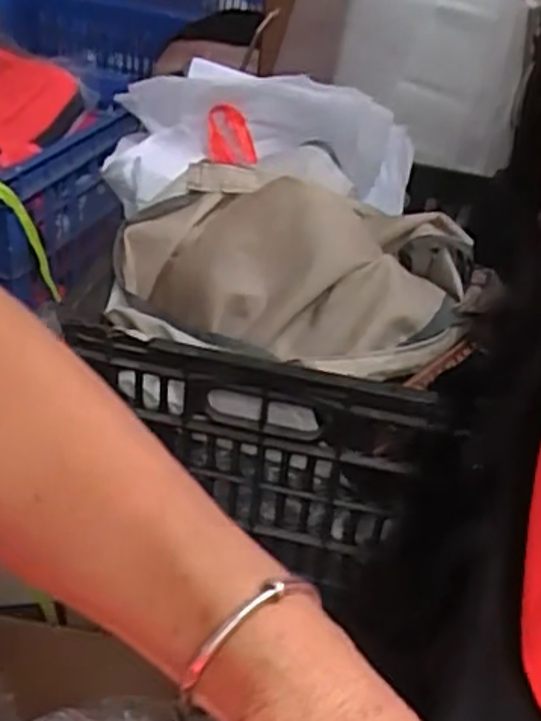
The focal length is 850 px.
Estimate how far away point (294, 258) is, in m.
0.669
